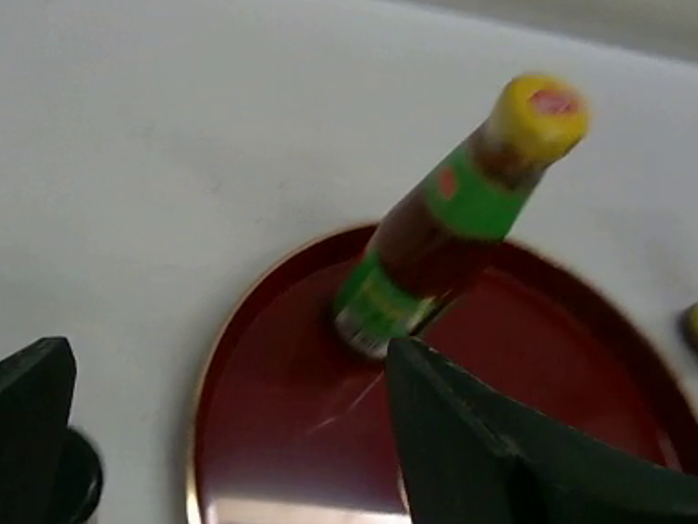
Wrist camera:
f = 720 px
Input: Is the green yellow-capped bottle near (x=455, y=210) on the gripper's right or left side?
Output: right
